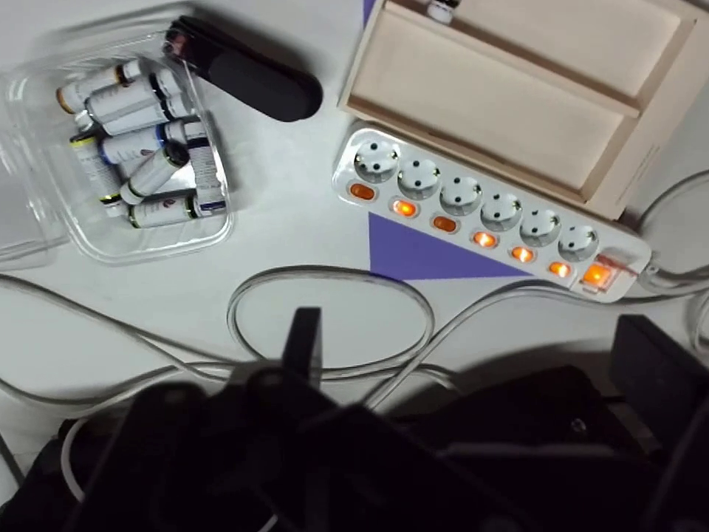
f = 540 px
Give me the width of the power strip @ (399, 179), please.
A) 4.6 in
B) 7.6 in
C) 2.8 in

C)

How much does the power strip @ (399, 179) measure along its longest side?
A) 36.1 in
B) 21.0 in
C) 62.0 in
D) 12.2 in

D)

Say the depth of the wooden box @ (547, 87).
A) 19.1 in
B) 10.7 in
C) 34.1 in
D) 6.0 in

A)

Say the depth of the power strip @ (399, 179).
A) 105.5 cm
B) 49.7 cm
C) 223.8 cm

B)

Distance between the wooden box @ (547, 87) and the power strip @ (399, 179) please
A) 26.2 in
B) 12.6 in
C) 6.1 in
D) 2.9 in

C)

